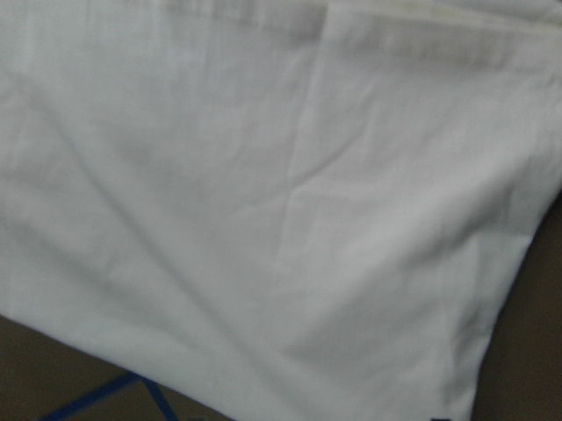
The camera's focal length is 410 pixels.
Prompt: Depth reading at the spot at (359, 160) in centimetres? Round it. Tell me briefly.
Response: The distance from the camera to the spot at (359, 160) is 24cm.

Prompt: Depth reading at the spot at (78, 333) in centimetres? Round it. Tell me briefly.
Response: The distance from the camera to the spot at (78, 333) is 29cm.

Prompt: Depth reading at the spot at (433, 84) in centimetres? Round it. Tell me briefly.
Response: The distance from the camera to the spot at (433, 84) is 23cm.

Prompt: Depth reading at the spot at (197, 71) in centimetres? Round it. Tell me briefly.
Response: The distance from the camera to the spot at (197, 71) is 25cm.

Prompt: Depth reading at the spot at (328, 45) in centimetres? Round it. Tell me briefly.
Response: The distance from the camera to the spot at (328, 45) is 24cm.

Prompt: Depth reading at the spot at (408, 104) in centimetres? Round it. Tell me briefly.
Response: The distance from the camera to the spot at (408, 104) is 23cm.

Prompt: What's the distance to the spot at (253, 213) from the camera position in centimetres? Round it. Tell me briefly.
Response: The distance from the camera to the spot at (253, 213) is 26cm.

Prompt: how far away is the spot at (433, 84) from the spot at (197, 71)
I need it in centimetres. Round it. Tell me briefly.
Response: From the spot at (197, 71) to the spot at (433, 84) it is 14cm.

